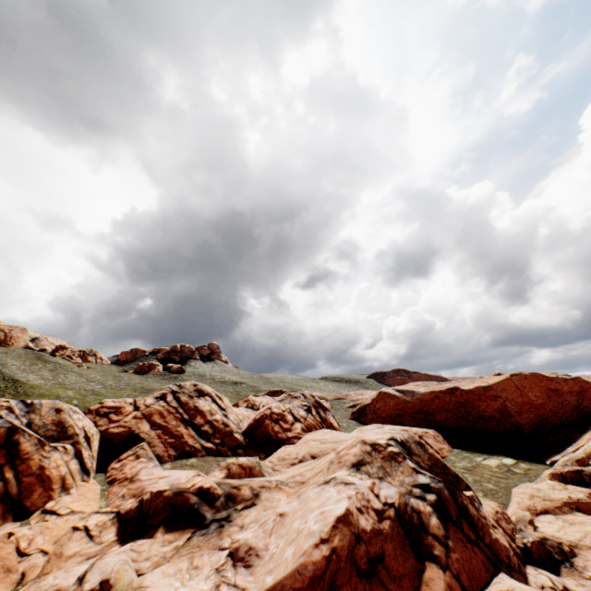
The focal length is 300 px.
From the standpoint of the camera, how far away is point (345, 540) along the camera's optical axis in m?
11.1

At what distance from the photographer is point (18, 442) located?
19.7 meters

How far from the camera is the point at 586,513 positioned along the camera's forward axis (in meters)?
20.3

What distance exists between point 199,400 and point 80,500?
15.6 meters

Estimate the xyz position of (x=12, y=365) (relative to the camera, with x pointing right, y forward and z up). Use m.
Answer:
(-51.21, 53.47, -12.62)

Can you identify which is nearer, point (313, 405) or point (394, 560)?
point (394, 560)

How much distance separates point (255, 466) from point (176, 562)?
10633 millimetres

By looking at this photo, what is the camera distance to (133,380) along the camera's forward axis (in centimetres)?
6469

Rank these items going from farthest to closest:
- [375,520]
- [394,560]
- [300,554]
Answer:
[375,520]
[394,560]
[300,554]

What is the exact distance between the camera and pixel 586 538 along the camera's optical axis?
1689cm

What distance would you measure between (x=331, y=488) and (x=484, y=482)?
22.4 metres

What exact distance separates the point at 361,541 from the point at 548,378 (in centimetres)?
5080

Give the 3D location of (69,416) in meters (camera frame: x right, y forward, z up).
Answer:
(-18.92, 24.77, -10.18)

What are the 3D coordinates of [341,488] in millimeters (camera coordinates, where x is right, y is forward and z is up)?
(2177, 14070, -9212)

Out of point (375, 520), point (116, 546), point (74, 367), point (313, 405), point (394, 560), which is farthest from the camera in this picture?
point (74, 367)

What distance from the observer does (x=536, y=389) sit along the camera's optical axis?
44781 millimetres

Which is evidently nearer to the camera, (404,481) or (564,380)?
(404,481)

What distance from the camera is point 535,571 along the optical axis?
49.3 ft

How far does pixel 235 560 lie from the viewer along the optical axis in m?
13.5

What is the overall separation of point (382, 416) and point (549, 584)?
113 feet

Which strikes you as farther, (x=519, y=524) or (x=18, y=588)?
(x=519, y=524)

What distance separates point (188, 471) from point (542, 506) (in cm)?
2500

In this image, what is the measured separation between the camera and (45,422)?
23.1m
